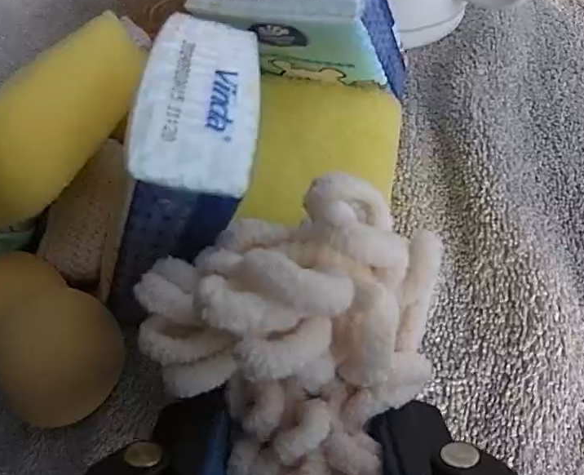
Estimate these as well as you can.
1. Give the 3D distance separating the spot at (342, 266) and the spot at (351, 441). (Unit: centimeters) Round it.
3 centimeters.
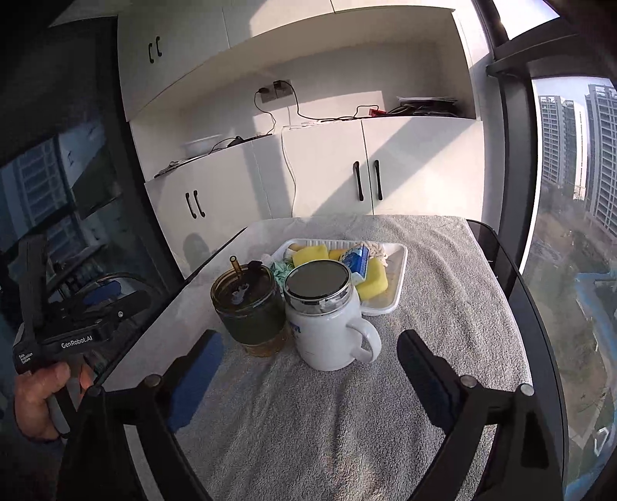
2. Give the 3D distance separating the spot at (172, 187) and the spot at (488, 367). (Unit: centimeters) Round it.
128 centimeters.
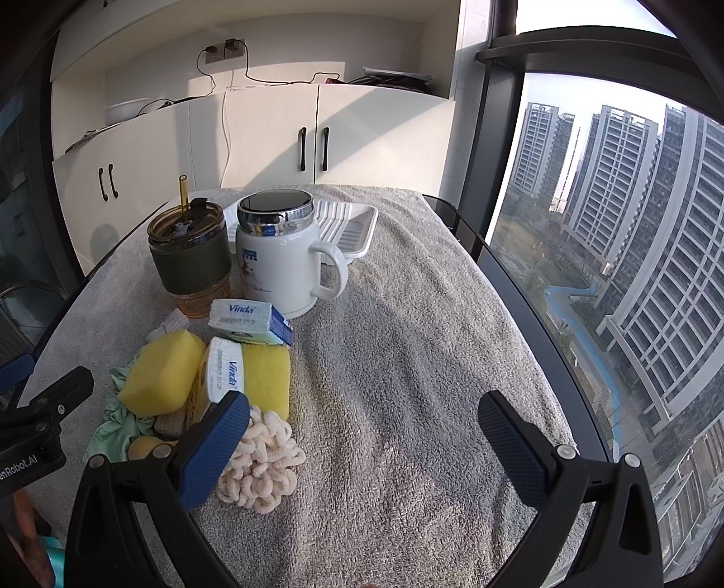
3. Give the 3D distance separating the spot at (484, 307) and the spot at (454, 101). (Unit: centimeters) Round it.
66 centimeters.
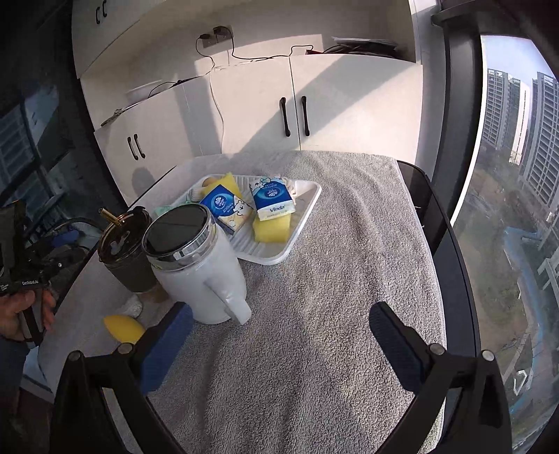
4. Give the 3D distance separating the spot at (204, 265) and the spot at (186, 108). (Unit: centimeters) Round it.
73 centimeters.
